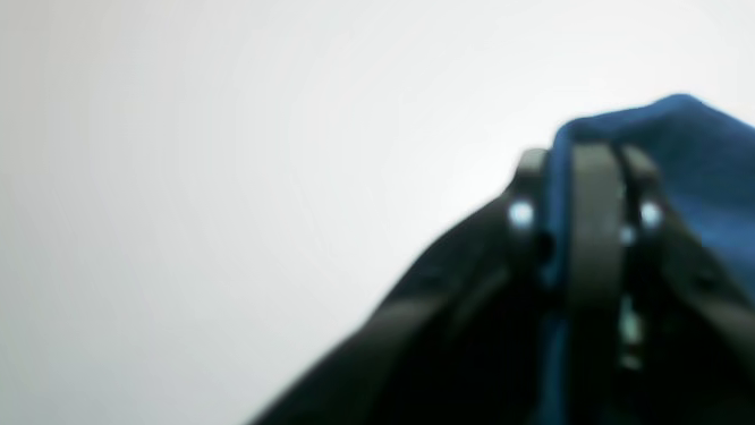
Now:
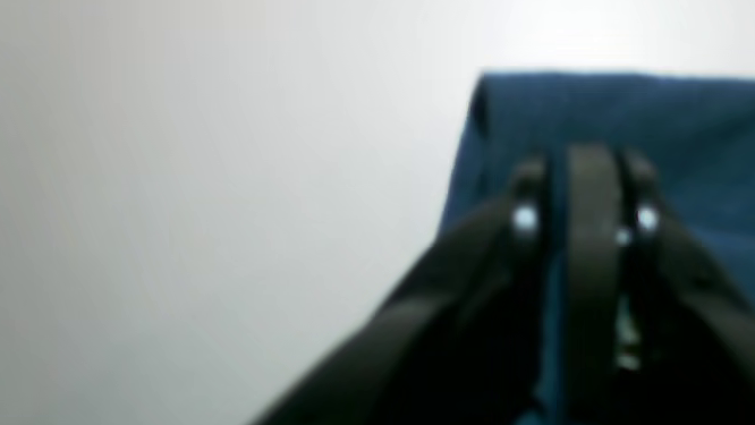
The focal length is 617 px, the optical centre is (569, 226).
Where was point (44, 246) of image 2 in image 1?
out of view
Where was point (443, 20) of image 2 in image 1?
out of view
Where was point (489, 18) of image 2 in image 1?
out of view
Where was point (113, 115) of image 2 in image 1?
out of view
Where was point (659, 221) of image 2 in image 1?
on the gripper
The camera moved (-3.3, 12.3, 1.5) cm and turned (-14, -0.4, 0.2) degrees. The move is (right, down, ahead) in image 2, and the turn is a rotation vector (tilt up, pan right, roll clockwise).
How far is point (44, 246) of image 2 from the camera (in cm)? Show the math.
Match in image 1: out of view, so can't triangulate
Depth by eye ≈ 14.6 cm
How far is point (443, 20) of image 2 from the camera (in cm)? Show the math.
Match in image 1: out of view, so can't triangulate
Depth by eye ≈ 15.4 cm
